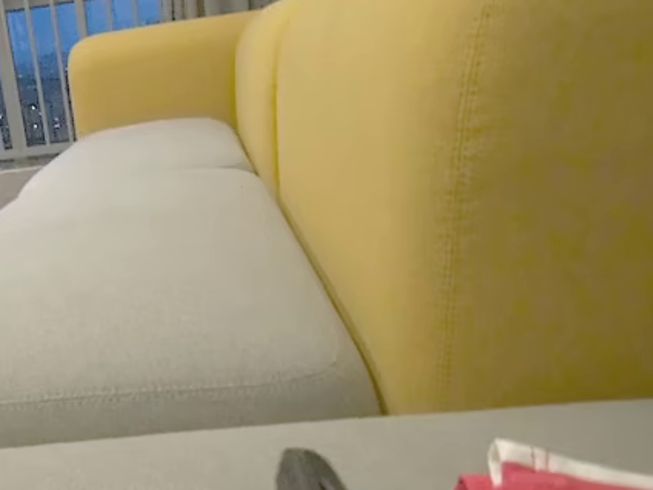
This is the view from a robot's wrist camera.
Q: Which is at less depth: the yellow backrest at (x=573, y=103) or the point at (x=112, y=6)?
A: The yellow backrest at (x=573, y=103).
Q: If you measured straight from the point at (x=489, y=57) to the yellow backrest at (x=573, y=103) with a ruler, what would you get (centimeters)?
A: 5.9 cm.
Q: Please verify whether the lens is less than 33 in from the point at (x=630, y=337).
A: Yes.
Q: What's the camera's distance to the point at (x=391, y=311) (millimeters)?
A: 658 mm.
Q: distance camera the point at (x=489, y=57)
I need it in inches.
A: 21.4 in.
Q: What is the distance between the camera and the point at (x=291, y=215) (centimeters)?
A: 126.5 cm.
